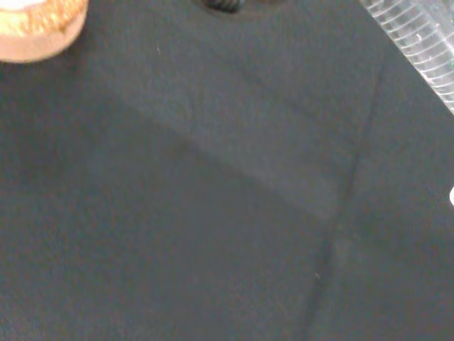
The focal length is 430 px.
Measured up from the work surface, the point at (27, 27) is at 1.2in.
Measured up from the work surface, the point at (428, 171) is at 0.0in.
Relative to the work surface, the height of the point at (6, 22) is 1.3in.
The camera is 9.8in above the work surface.
